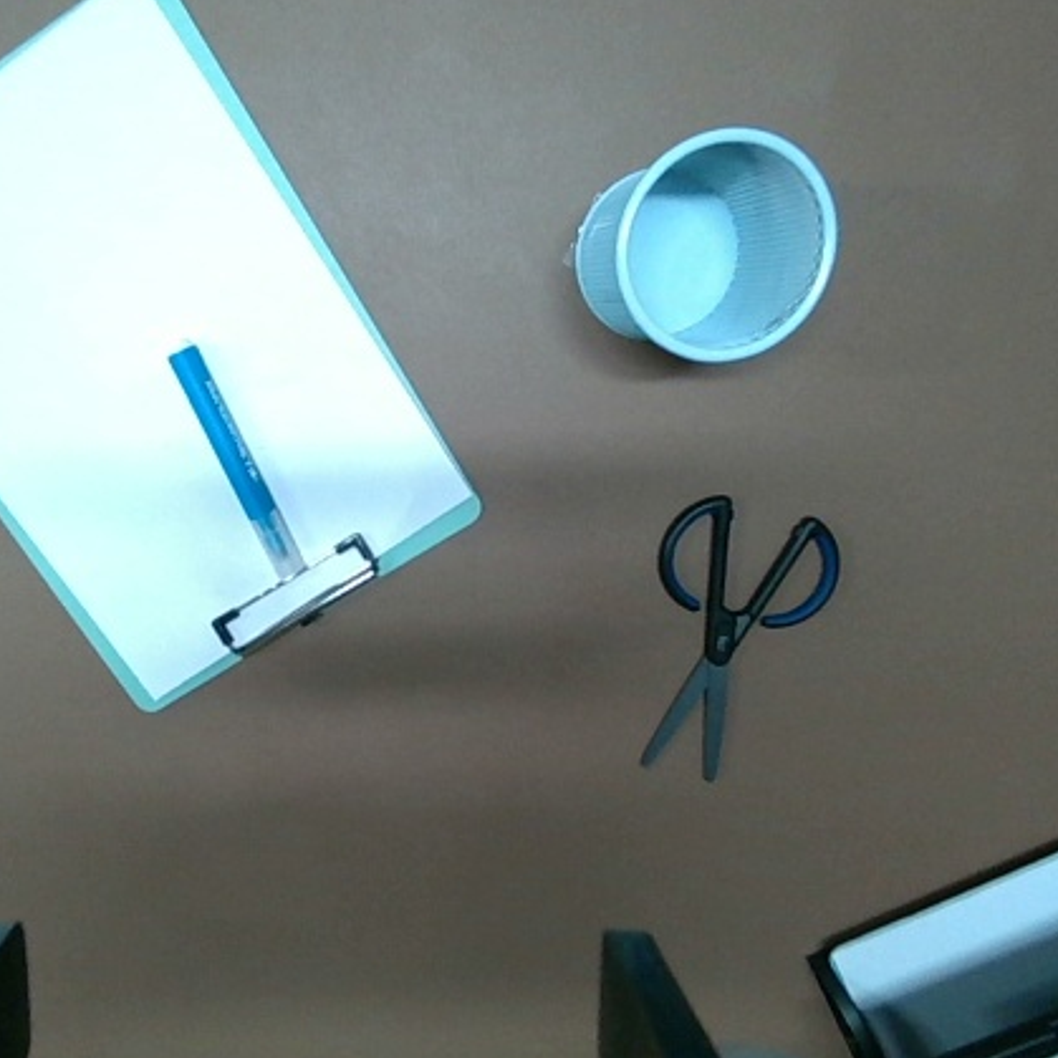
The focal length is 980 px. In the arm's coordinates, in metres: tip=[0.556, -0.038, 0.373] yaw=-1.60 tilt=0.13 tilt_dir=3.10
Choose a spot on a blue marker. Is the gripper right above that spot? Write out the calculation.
Blue marker: at (188, 362)
Where the gripper would land: (361, 544)
Offset right in the picture ≈ -0.085 m
Offset up in the picture ≈ 0.096 m
Picture right, in the arm's axes = (cos(yaw), sin(yaw)) = (cos(-1.60), sin(-1.60)) = (-0.029, -1.000)
Picture up, in the arm's axes = (-sin(yaw), cos(yaw)) = (1.000, -0.029)
Move = offset right * picture right + offset up * picture up = -0.085 * (-0.029, -1.000) + 0.096 * (1.000, -0.029) = (0.098, 0.082) m
Target = tip + move = (0.556, -0.038) + (0.098, 0.082) = (0.654, 0.044) m
Distance to move = sqrt(0.098^2 + 0.082^2) = 0.128 m
Lined up (within 0.02 m)? 0.128 >= 0.02, so no
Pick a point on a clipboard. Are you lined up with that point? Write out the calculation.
Clipboard: at (92, 215)
Where the gripper would land: (361, 544)
Offset right in the picture ≈ -0.130 m
Offset up in the picture ≈ 0.167 m
Picture right, in the arm's axes = (cos(yaw), sin(yaw)) = (cos(-1.60), sin(-1.60)) = (-0.029, -1.000)
Picture up, in the arm's axes = (-sin(yaw), cos(yaw)) = (1.000, -0.029)
Move = offset right * picture right + offset up * picture up = -0.130 * (-0.029, -1.000) + 0.167 * (1.000, -0.029) = (0.171, 0.125) m
Target = tip + move = (0.556, -0.038) + (0.171, 0.125) = (0.727, 0.087) m
Distance to move = sqrt(0.171^2 + 0.125^2) = 0.212 m
Lined up (within 0.02 m)? 0.212 >= 0.02, so no
